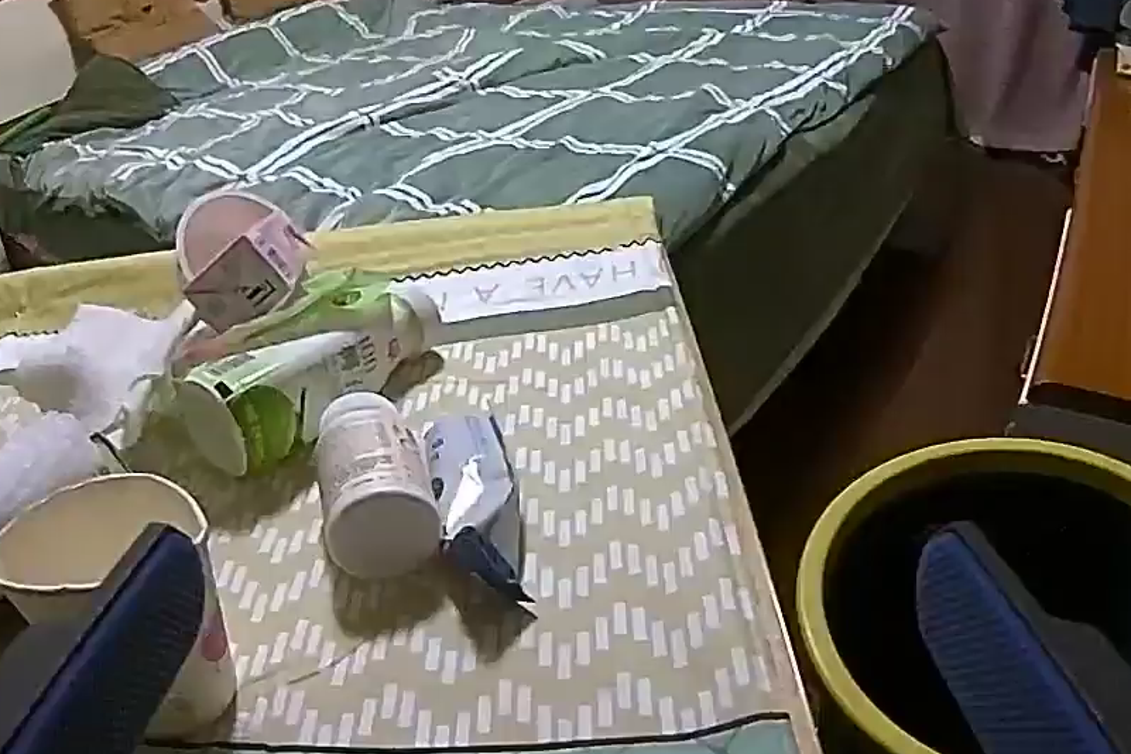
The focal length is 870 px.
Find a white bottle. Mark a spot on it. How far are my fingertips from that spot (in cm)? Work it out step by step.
Where the fingertips would meet: pixel (563, 530), depth ≈ 12.9 cm
White bottle: pixel (381, 518), depth ≈ 32.8 cm
Forward = object depth - fingertip depth = 32.8 - 12.9 = 19.9 cm
Right of the fingertips ≈ -7.0 cm
Down from the fingertips ≈ 5.3 cm
Distance = sqrt(forward^2 + right^2 + down^2) = sqrt(19.9^2 + (-7.0)^2 + 5.3^2) = 21.8 cm
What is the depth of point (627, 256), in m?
0.558
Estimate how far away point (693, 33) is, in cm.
202.0
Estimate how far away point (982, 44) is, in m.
2.655
